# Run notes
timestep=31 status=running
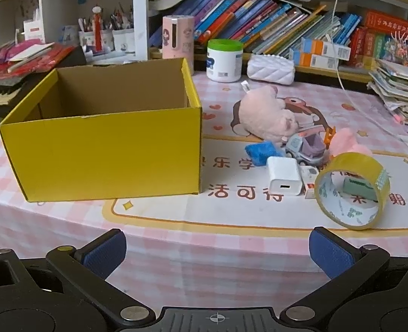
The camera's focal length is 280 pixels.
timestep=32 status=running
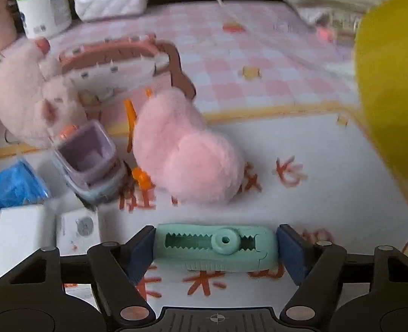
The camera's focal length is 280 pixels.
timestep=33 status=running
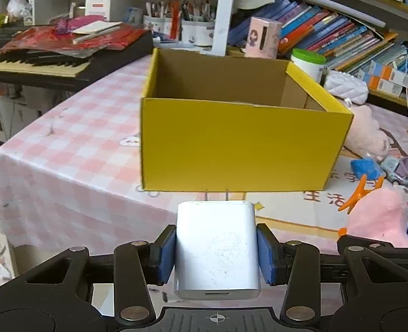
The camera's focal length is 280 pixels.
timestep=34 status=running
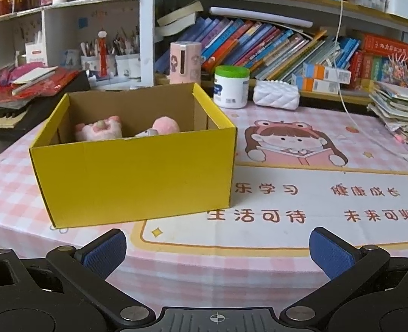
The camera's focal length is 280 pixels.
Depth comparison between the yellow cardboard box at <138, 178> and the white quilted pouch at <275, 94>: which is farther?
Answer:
The white quilted pouch.
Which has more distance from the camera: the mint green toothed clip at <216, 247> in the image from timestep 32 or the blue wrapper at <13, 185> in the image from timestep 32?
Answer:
The blue wrapper.
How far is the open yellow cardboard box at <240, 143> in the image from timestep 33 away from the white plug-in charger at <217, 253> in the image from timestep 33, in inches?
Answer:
7.4 inches.
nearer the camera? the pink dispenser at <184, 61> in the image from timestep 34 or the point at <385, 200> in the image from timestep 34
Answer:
The point at <385, 200> in the image from timestep 34.
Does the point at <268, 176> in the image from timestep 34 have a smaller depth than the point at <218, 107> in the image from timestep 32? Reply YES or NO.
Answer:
NO.
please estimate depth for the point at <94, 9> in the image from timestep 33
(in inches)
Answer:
34.6 inches.
